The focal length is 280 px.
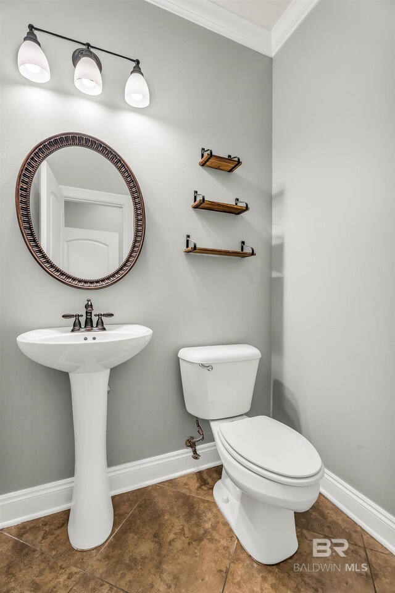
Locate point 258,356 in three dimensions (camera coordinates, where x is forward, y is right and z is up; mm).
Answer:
(1550, 337, -330)

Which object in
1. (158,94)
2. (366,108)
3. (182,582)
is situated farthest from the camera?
(158,94)

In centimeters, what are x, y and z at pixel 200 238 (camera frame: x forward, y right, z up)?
(166, 2, 35)

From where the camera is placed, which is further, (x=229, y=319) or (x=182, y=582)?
(x=229, y=319)

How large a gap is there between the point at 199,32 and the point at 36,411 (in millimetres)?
2251

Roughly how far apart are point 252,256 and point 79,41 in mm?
1415

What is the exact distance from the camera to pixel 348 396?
1349 mm

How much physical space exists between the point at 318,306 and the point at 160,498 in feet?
4.26

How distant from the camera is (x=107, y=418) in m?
1.44

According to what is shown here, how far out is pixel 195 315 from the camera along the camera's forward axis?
5.43 feet

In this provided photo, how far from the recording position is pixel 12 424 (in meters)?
1.28

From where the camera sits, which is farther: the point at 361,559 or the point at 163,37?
the point at 163,37

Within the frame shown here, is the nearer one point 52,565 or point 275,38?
point 52,565

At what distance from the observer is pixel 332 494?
1.41 m

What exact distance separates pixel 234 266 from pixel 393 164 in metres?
0.91

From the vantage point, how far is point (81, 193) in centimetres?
139

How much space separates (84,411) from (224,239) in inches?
46.9

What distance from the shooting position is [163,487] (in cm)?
152

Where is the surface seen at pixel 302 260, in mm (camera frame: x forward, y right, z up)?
(1635, 611, 207)

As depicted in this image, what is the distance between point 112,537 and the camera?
47.4 inches

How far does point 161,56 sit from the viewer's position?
1552 millimetres

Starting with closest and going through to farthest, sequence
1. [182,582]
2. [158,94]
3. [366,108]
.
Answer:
1. [182,582]
2. [366,108]
3. [158,94]

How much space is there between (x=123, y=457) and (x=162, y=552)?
472 millimetres
